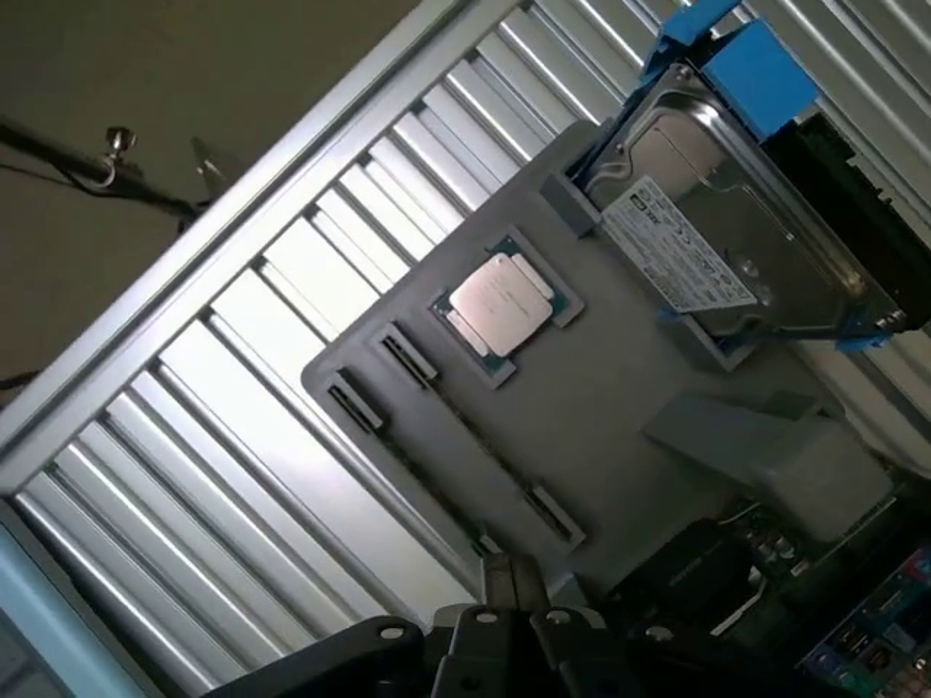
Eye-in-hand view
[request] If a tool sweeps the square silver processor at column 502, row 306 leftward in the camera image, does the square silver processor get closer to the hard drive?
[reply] no
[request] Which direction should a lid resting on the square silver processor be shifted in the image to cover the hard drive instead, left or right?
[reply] right
